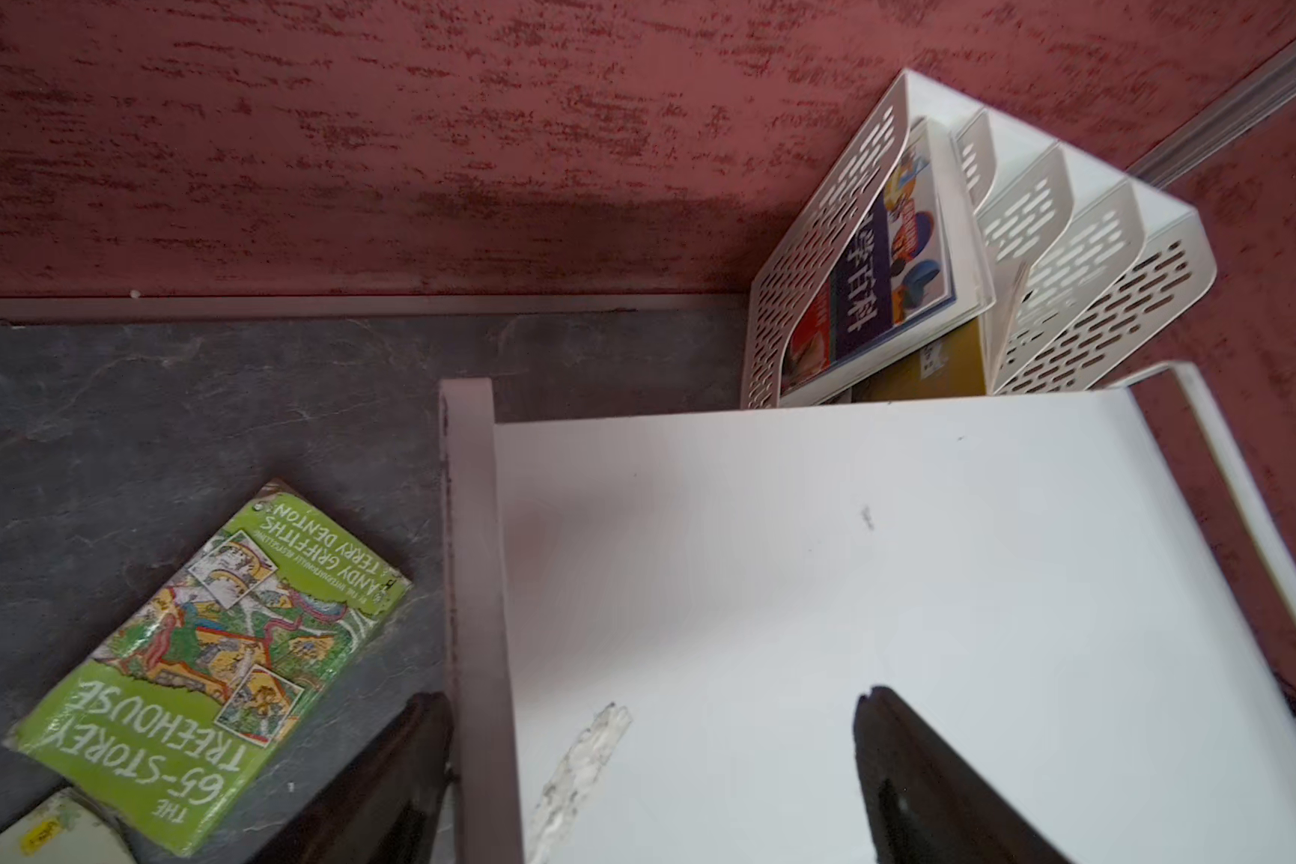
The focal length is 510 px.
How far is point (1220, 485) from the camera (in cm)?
20.2
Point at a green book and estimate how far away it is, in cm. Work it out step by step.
Location: (162, 724)
Edge pixels: (142, 607), (291, 730)
Size in the image = sqrt((291 - 142)^2 + (730 - 607)^2) = 193 px
Real size ≈ 12.7 cm
Depth = focal length * real size / size in the image = 510 * 12.7 / 193 = 33.6 cm
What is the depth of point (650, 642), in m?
0.13
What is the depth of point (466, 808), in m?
0.09
